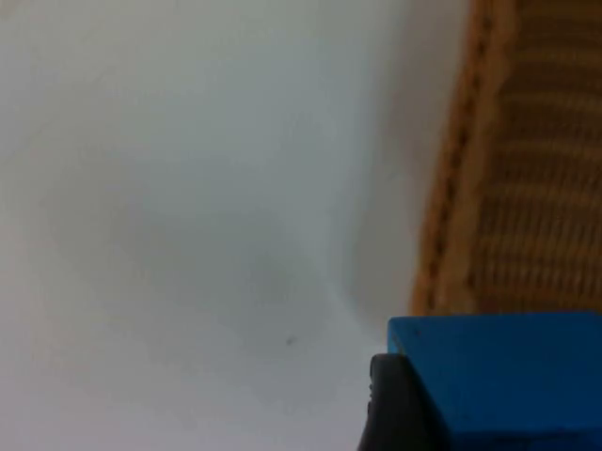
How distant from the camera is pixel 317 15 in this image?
322mm

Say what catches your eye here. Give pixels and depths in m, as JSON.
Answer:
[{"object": "blue cube", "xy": [504, 381], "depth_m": 0.107}]

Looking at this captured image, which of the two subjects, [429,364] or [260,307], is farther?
[260,307]

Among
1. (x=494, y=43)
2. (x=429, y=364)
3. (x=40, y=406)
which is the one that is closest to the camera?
(x=429, y=364)

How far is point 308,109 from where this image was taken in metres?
0.315

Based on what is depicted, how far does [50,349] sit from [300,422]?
0.435 ft

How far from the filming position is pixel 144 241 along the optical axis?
305 millimetres

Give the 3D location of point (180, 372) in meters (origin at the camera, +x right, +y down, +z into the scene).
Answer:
(-0.064, 0.070, 0.296)

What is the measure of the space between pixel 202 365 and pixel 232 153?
11.3cm

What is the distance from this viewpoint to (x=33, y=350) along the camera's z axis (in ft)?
0.974

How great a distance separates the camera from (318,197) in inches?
12.12

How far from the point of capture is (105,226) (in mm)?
306

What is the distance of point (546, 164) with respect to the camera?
293 millimetres

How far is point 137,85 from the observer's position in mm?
317

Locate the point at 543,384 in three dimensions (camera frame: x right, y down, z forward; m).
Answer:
(0.043, 0.027, 0.105)

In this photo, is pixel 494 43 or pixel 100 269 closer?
pixel 494 43

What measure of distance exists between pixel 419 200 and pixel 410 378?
20.8 cm

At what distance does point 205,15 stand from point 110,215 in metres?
0.123
